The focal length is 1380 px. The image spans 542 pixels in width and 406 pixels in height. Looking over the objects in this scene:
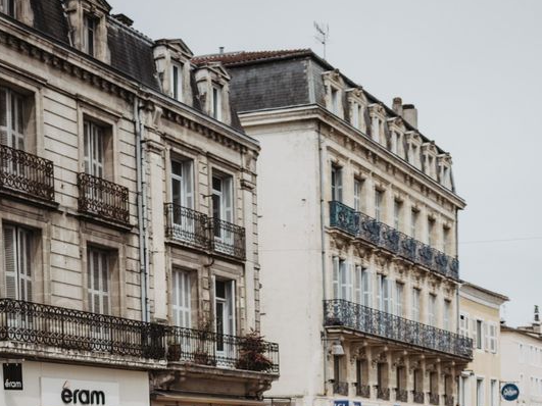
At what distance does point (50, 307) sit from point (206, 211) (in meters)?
8.34

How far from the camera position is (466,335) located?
58.4 metres

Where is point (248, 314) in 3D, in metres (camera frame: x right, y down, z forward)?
(-0.58, 2.87, 35.36)

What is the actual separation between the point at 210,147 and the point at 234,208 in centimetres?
198

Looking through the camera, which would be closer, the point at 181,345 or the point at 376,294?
the point at 181,345

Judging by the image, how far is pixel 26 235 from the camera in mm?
26090

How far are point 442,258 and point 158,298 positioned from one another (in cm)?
2494

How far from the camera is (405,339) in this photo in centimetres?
4776

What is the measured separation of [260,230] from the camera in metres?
41.5

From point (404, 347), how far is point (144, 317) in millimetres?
18766

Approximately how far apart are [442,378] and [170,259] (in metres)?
24.1

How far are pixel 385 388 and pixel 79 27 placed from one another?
22113 millimetres

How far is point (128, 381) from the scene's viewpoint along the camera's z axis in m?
28.6

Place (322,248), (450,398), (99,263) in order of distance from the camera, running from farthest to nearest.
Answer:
(450,398) → (322,248) → (99,263)

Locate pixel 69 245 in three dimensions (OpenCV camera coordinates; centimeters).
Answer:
(-398, 84, 2719)

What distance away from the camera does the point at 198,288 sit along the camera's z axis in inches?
1293

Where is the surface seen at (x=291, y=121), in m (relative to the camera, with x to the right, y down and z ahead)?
(0.61, -2.44, 41.33)

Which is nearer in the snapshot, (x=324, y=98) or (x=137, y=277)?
(x=137, y=277)

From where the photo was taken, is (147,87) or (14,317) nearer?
(14,317)

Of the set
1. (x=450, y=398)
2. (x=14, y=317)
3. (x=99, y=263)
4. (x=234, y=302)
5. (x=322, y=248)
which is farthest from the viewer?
(x=450, y=398)

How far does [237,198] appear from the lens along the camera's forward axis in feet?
115

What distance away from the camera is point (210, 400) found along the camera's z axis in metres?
32.5

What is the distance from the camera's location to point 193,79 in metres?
33.8
